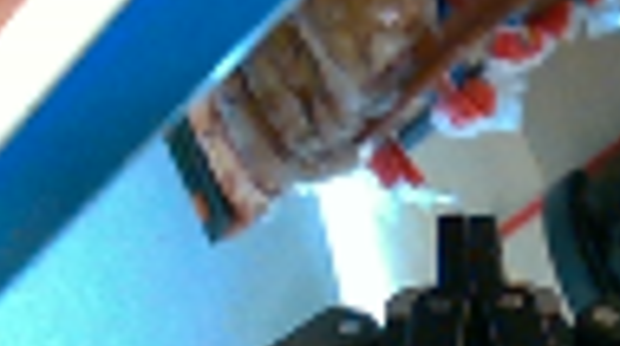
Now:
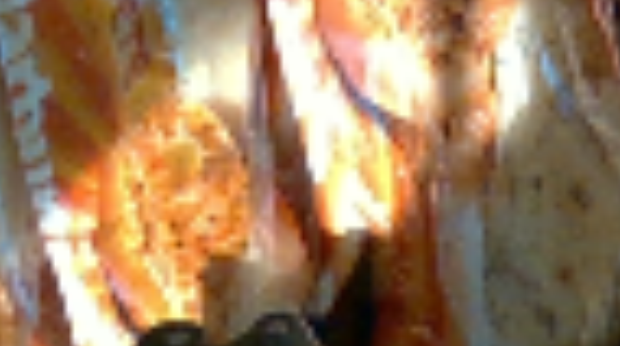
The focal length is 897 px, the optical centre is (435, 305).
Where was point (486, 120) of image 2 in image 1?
out of view
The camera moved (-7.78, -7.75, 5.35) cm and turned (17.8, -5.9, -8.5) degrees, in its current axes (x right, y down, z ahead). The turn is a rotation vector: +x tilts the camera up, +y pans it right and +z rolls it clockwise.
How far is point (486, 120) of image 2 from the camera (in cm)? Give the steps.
Same point in image 1: out of view, so can't triangulate
Depth by eye: about 15.8 cm
